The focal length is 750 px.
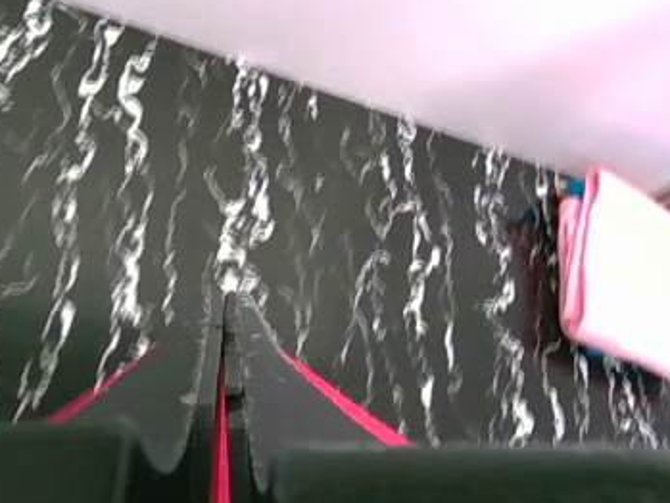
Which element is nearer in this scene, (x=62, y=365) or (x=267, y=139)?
(x=62, y=365)

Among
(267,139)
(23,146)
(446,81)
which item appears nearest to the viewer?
(23,146)

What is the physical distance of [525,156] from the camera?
102.9cm

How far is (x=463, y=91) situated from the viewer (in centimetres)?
89.8

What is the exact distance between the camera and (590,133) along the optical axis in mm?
989

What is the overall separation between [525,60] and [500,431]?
15.81 inches

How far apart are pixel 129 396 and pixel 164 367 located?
1.4 centimetres

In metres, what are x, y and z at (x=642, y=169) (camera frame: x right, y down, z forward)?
(0.413, -0.112, 1.070)

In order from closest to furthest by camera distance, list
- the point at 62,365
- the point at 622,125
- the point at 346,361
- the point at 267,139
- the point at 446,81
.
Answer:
the point at 62,365 → the point at 346,361 → the point at 267,139 → the point at 446,81 → the point at 622,125

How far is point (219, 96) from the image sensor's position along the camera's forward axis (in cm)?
78.7

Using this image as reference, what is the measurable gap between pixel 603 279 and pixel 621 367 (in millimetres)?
124

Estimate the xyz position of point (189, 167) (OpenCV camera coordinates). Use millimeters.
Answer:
(-145, -83, 729)

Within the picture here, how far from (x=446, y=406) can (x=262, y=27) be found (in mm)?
435

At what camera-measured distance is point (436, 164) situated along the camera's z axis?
931 millimetres

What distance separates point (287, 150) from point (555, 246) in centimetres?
38.9

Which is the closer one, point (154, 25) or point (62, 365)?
point (62, 365)

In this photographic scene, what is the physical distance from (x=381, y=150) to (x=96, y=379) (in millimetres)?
811

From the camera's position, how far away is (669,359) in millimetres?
930

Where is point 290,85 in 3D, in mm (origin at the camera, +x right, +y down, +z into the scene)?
(-51, -191, 851)

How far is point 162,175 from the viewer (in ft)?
2.322

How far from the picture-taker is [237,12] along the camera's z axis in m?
0.756

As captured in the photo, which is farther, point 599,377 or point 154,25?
point 599,377

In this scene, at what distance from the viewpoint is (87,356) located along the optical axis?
59.9 centimetres
